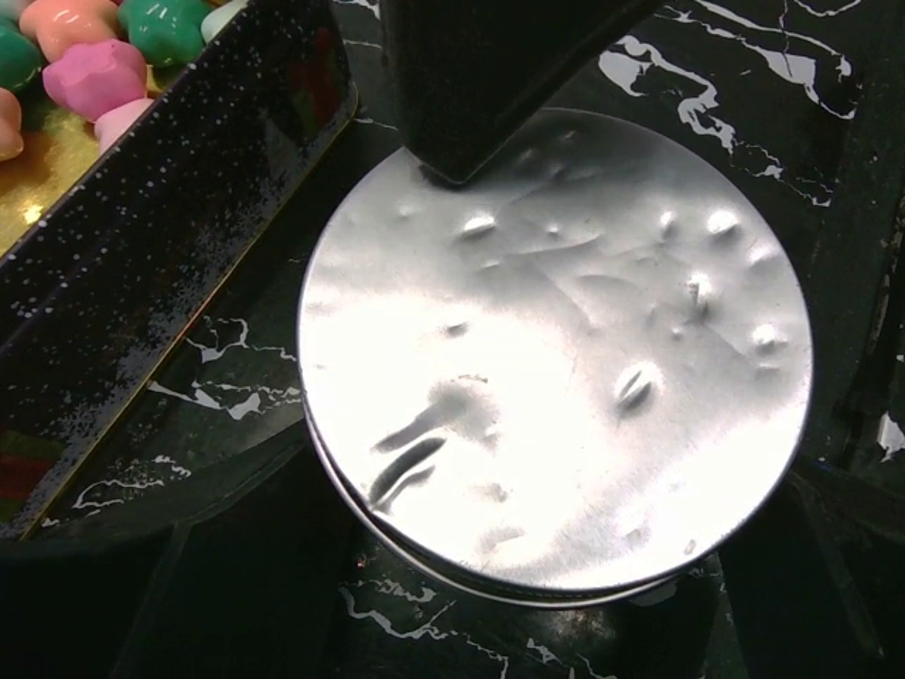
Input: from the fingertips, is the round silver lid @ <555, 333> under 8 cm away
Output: Yes
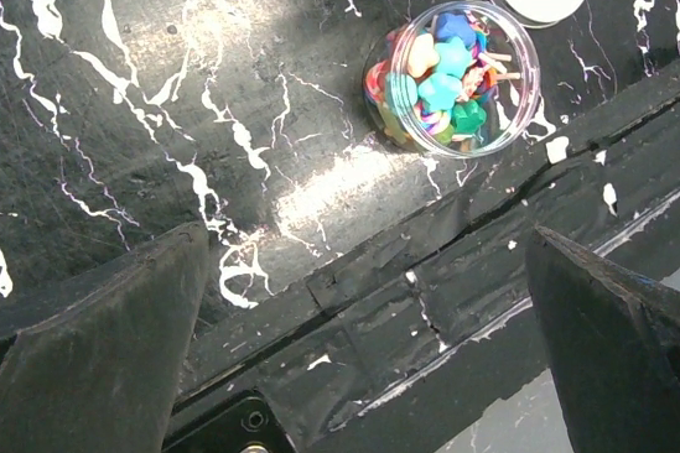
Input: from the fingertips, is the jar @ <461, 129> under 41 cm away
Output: Yes
